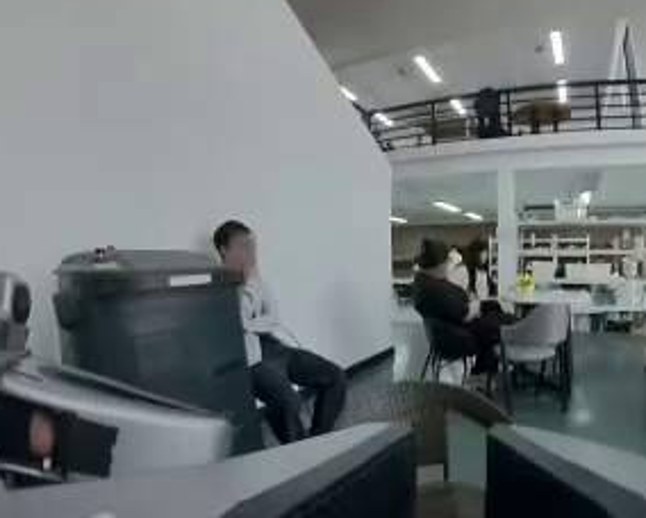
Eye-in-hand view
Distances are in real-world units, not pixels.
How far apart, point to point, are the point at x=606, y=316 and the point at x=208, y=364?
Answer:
Estimated: 436 centimeters.
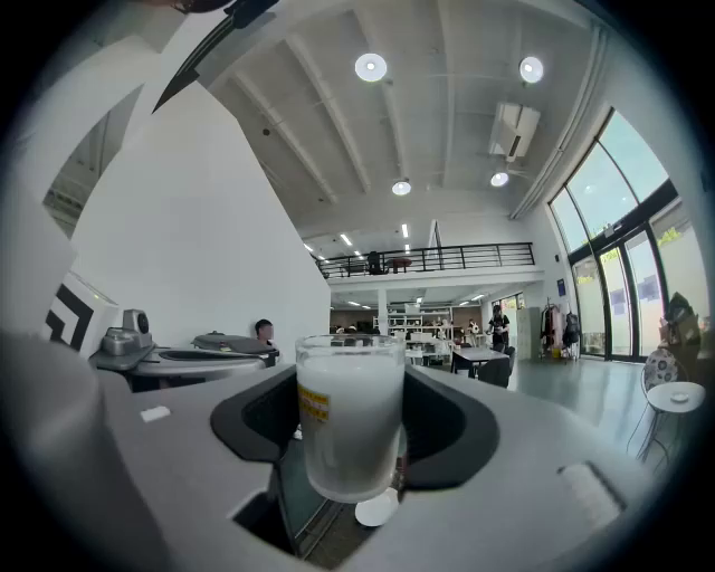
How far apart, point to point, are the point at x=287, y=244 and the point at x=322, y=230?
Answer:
Estimated: 380 centimeters.
